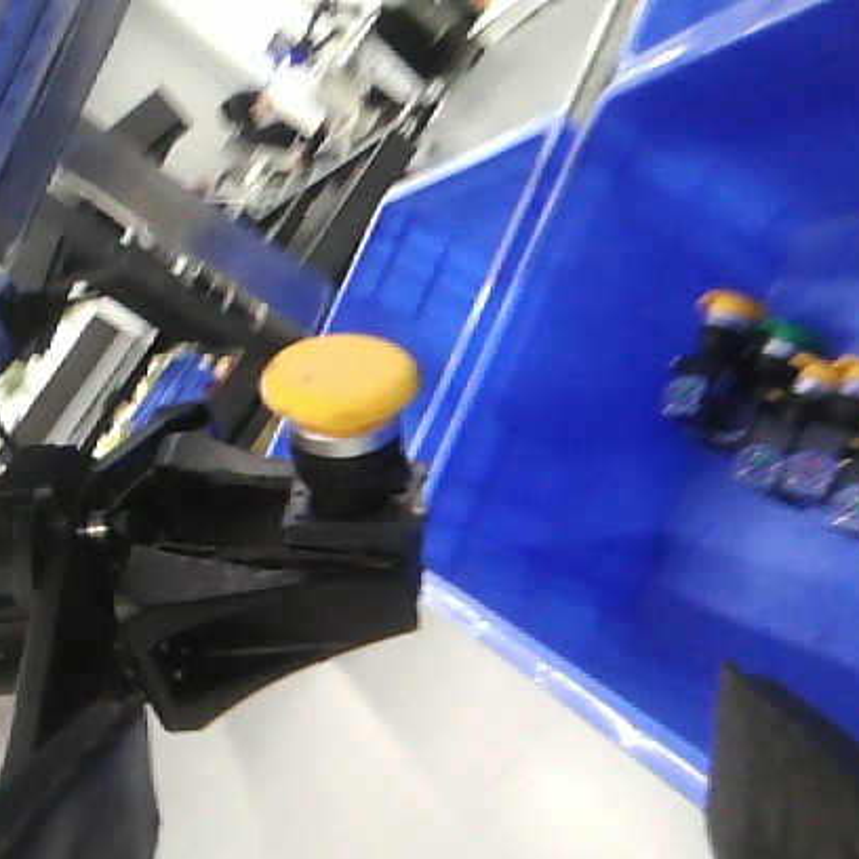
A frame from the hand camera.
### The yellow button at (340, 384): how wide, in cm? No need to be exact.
4 centimeters

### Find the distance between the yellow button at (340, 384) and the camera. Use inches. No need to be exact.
10 inches

